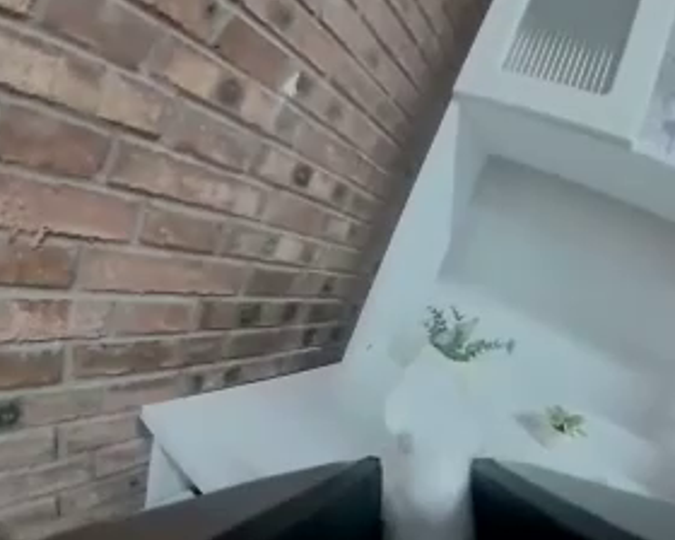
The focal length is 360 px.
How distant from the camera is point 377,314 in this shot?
2.120 ft

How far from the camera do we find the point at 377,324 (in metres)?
0.662

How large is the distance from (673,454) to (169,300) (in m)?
0.926

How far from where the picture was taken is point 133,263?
423mm

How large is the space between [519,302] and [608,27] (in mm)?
568

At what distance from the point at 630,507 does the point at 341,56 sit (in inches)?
23.84

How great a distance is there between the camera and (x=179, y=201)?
43.8cm

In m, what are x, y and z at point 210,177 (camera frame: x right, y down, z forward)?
(-0.161, -0.116, 0.458)

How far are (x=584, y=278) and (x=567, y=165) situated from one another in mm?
254

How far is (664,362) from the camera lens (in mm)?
551

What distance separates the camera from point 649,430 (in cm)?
54.8

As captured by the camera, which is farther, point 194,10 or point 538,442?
point 538,442

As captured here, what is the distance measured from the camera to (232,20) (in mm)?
380

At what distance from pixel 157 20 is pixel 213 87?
0.322 ft

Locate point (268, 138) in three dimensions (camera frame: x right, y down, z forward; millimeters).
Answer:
(-98, -180, 498)

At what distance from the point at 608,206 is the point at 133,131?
835mm

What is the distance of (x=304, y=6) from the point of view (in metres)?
0.435

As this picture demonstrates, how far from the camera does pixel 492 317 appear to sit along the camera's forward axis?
760 millimetres

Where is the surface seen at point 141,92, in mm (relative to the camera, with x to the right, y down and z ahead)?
(-206, -179, 349)

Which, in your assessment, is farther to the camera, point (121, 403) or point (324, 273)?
point (324, 273)

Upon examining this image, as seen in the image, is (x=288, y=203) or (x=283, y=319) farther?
(x=283, y=319)
